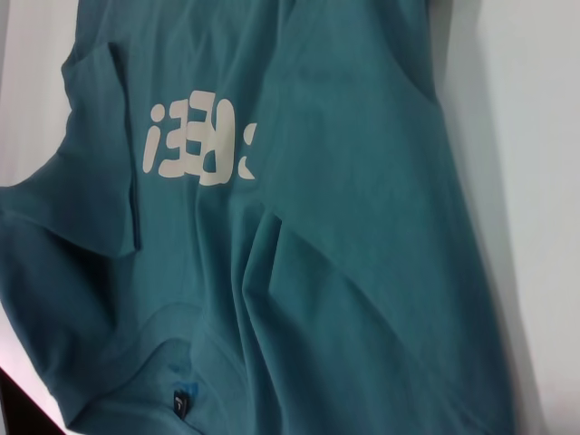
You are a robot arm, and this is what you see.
Operator: What's the z-distance of the spot at pixel x=44, y=408 from the camera in inches?
Robot: about 22.1 in
Operator: Is the spot at pixel x=77, y=21 out past 40 in from the camera? (yes/no)
Robot: no
Operator: What's the extra depth of the spot at pixel x=272, y=391 beyond the spot at pixel x=559, y=120 in inches?
Robot: about 3.1 in
Operator: What distance is the spot at pixel x=72, y=353 from the camera at in inches?
Robot: about 16.8 in
